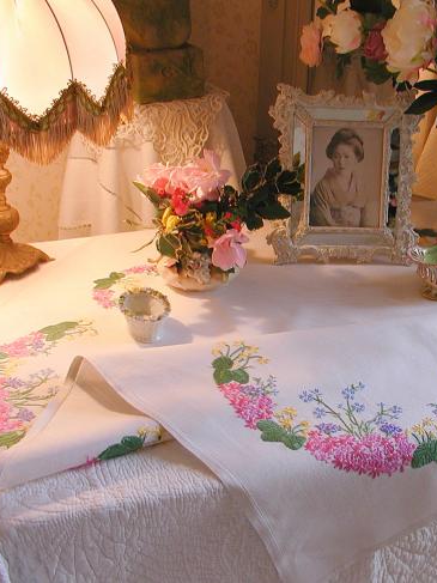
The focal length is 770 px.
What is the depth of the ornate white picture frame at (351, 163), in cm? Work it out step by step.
Endpoints: (327, 91), (327, 263)
Real size ≈ 27.6 cm
Size in the image = 263 − 91 = 172 px
Distance = focal length × real size / size in the image = 770 × 27.6 / 172 = 123.6 cm
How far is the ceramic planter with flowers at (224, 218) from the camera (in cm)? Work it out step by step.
Endpoints: (133, 183), (302, 183)
Real size ≈ 25.5 cm
Size in the image = 302 − 133 = 169 px
Distance = focal length × real size / size in the image = 770 × 25.5 / 169 = 116.2 cm
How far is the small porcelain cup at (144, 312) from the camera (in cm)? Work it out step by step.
Endpoints: (144, 286), (144, 344)
Real size ≈ 8.0 cm
Size in the image = 344 − 286 = 58 px
Distance = focal length × real size / size in the image = 770 × 8.0 / 58 = 106.2 cm
